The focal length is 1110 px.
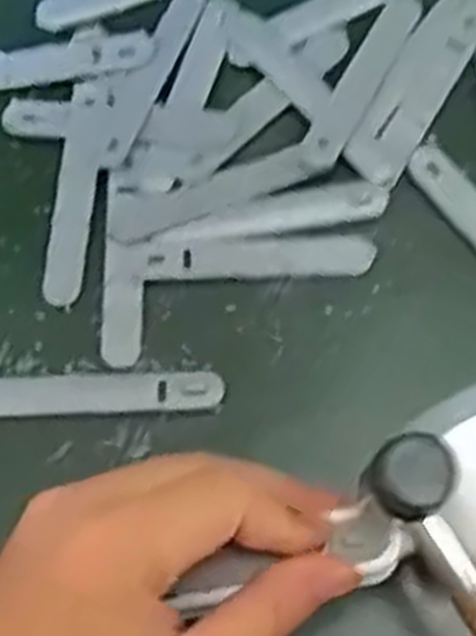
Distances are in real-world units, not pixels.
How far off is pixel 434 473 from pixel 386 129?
0.642ft

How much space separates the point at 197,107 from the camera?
1.561 feet

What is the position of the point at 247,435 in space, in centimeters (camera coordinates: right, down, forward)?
(0.4, 4.6, 43.0)

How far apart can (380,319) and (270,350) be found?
45 millimetres

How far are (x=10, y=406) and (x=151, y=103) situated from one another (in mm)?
138

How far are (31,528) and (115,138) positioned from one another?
188mm

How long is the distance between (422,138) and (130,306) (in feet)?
0.455

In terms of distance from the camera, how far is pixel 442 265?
447 mm

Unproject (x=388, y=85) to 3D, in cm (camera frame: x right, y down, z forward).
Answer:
(6.3, -9.5, 47.4)

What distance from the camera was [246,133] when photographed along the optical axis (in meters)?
0.471

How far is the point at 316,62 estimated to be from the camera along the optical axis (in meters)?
0.482

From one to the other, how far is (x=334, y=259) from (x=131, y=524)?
0.566ft

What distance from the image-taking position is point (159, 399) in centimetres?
43.4

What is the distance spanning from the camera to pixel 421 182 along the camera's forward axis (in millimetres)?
458

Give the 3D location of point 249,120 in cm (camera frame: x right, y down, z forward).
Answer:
(0.5, -8.1, 47.4)

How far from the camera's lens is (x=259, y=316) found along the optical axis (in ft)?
1.459

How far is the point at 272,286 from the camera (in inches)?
17.67

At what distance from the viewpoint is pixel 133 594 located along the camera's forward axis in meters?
0.316
